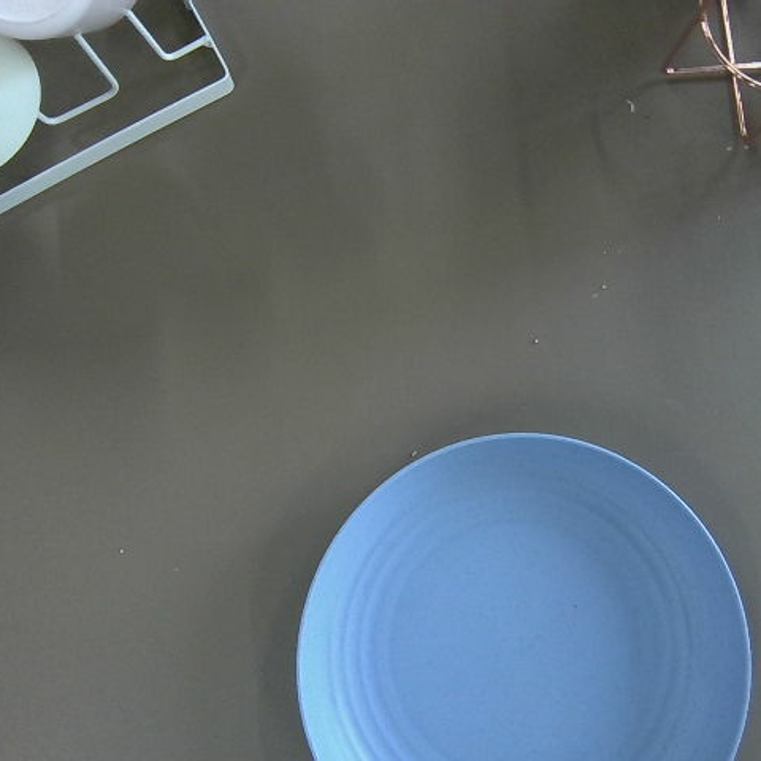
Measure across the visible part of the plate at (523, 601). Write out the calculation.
Physical span ≈ 21.9 cm
Edges: (308, 597), (739, 597)
Span in pixels = 739 - 308 = 431 px
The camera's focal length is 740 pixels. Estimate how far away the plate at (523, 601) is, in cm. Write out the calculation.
Distance = focal length × physical span / span in pixels = 740 × 21.9 / 431 = 37.6 cm
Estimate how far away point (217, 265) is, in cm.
40.7
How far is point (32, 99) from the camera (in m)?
0.32
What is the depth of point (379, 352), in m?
0.41
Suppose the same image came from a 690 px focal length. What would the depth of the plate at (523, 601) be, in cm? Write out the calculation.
Distance = focal length × physical span / span in pixels = 690 × 21.9 / 431 = 35.1 cm
